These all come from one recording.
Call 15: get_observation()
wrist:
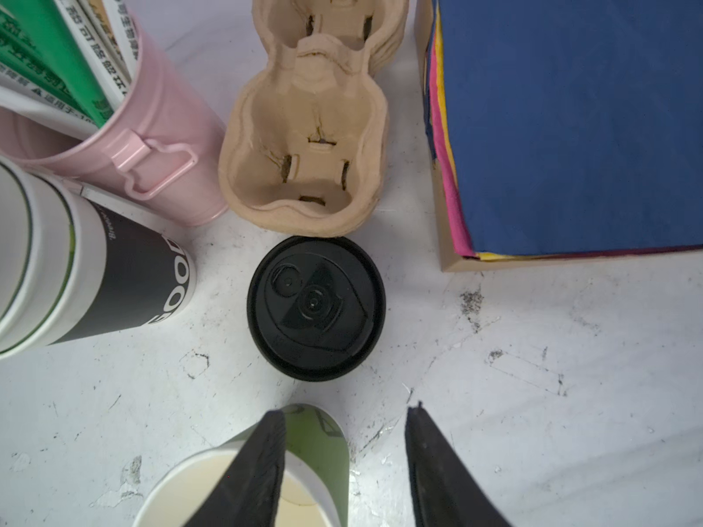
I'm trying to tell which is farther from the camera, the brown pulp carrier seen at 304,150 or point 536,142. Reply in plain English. The brown pulp carrier seen at 304,150 sits farther back.
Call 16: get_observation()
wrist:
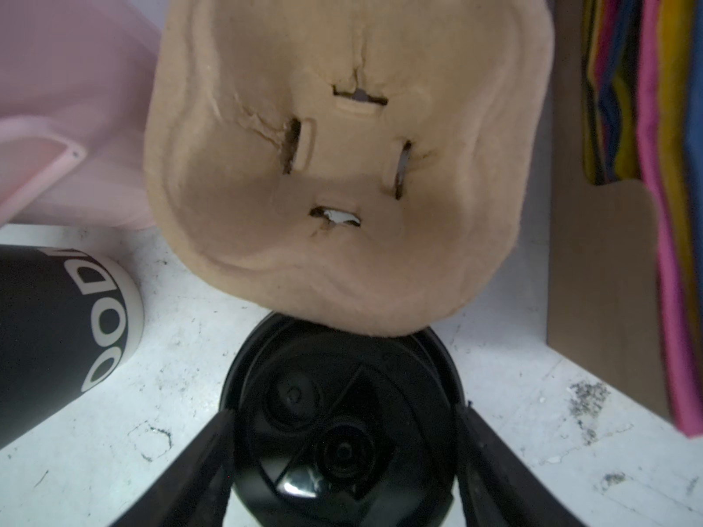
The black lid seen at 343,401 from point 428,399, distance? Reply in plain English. Somewhere around 2.6 cm.
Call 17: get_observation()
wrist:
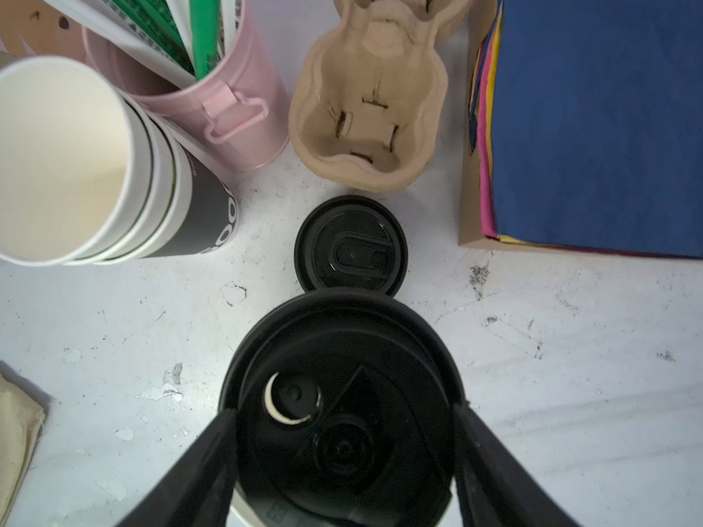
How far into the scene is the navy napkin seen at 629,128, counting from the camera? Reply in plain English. That's 20.7 cm.
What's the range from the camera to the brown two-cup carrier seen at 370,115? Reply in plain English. I'd estimate 25.0 cm.
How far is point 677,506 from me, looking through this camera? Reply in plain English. Point 677,506 sits about 24.7 cm away.
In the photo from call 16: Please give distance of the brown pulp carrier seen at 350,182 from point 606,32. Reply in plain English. It comes to 9.3 cm.
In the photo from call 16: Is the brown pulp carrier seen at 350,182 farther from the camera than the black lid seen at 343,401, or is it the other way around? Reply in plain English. The more distant is the brown pulp carrier.
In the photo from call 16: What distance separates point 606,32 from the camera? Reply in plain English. It's 9.5 cm away.
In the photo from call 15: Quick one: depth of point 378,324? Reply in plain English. Its depth is about 19.3 cm.
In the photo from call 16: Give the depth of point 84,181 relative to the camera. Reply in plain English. About 8.8 cm from the camera.
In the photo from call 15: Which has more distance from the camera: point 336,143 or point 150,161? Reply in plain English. My answer is point 336,143.
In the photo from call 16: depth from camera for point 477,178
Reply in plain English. I'd say 8.0 cm.
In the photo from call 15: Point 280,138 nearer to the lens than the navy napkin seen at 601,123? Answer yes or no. No.
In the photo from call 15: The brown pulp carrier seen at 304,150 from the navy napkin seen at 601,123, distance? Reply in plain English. Just about 19.2 cm.
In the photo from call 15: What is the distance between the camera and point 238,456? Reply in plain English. Its depth is about 7.3 cm.
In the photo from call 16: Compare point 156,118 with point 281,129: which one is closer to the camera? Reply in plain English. Pretty sure it's point 156,118.
